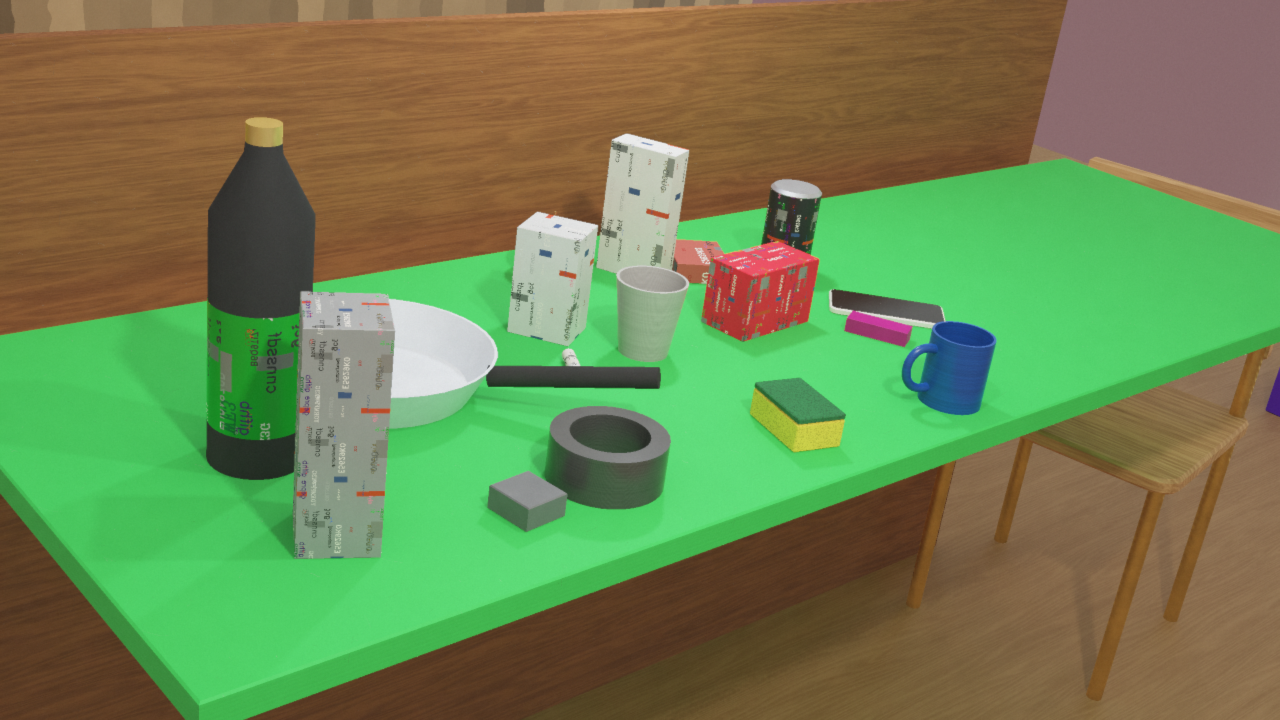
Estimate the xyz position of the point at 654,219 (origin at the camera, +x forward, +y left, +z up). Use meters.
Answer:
(1.821, -0.018, 0.173)

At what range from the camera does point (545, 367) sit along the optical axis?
4.784 feet

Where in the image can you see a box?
[641, 204]

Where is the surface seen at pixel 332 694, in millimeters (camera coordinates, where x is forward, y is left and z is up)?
(2115, 440, -479)

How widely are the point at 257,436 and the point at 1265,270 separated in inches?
63.06

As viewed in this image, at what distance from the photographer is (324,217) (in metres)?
1.79

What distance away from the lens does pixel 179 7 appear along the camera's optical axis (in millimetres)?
4407

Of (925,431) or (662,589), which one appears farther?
(662,589)

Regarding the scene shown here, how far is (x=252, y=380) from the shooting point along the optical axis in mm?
1258

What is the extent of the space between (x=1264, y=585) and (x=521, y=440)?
89.40 inches

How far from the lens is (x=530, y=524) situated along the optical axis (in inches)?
50.19

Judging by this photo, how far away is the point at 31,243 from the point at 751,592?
1541 mm

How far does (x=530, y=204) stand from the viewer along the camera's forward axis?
2.00 meters

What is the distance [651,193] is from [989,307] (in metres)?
0.48

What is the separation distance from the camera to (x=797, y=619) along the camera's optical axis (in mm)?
2794

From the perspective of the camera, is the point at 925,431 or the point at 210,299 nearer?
the point at 210,299

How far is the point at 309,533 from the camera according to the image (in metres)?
1.19

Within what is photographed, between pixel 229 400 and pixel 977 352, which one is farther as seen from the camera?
pixel 977 352
